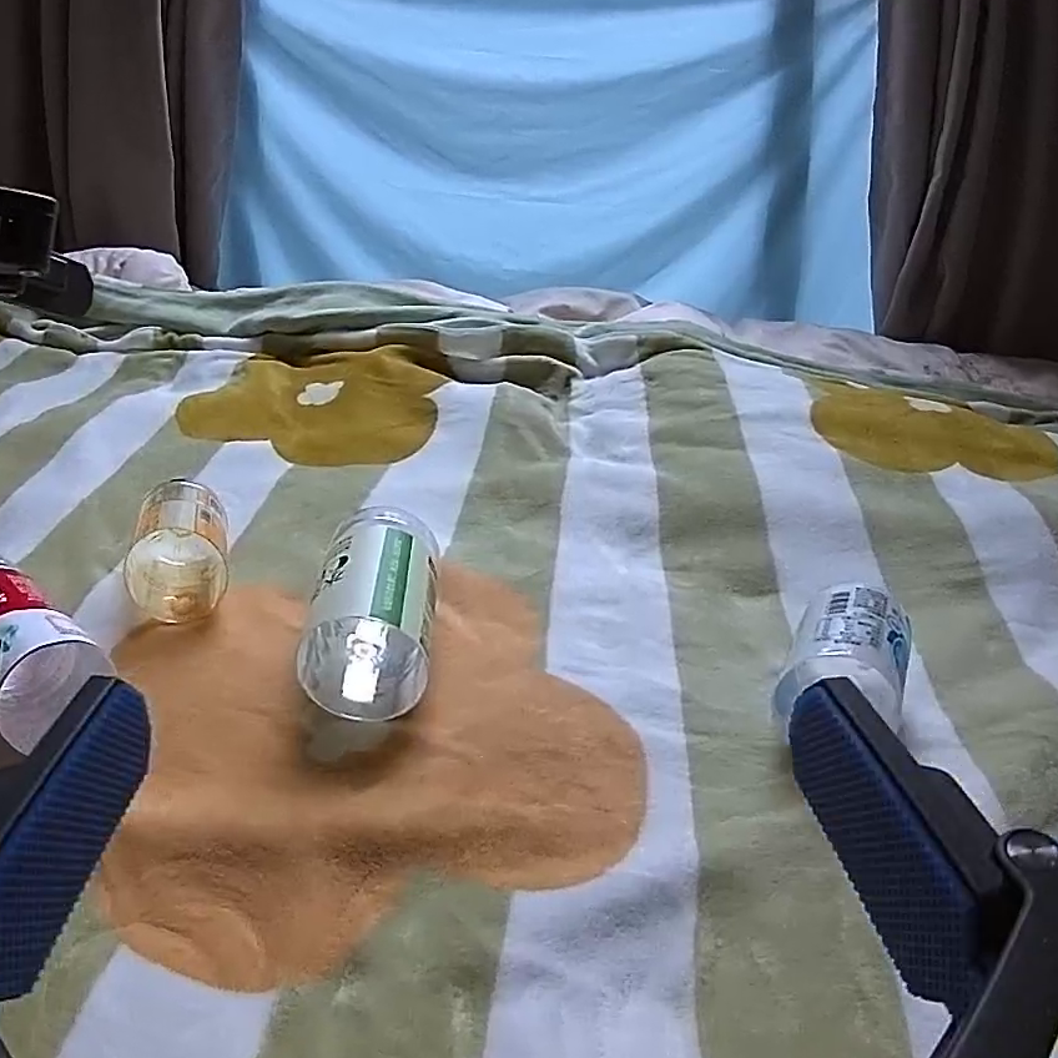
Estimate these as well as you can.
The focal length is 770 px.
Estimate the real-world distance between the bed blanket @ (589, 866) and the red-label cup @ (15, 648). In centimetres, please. 25cm
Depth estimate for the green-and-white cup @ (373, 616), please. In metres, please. 0.34m
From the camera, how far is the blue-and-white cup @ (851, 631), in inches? 12in
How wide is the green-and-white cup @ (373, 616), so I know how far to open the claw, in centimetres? 6cm
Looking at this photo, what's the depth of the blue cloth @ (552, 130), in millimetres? 1139mm
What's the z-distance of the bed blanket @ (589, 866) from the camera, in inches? 10in
